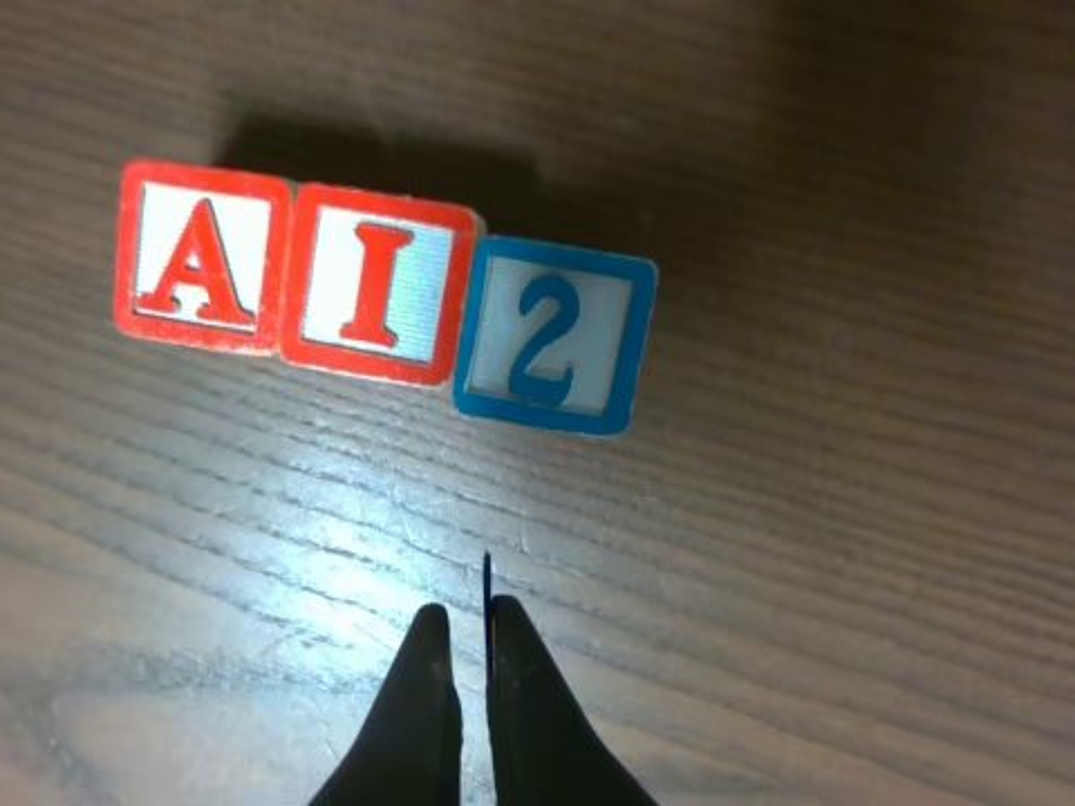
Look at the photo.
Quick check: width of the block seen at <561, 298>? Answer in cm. Around 3.0 centimeters.
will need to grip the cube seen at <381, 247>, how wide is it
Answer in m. Around 0.029 meters.
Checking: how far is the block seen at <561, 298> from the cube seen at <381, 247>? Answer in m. Around 0.030 meters.
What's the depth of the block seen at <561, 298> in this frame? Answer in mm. Around 118 millimeters.
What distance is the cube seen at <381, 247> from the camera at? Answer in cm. Around 11.9 centimeters.
